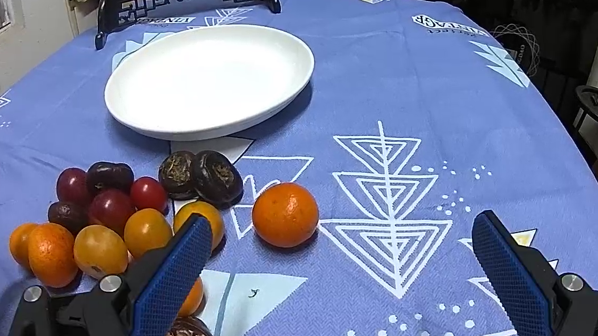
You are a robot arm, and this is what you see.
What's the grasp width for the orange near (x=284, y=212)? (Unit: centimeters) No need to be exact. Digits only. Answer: 4
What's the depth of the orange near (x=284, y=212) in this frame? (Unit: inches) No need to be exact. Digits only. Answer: 8
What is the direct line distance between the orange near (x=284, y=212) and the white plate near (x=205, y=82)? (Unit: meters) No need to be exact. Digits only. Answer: 0.25
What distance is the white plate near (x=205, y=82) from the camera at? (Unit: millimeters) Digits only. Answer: 373
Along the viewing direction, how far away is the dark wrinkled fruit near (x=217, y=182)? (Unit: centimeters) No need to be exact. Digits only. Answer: 23
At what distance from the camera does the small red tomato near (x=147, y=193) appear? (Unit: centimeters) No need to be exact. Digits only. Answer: 21
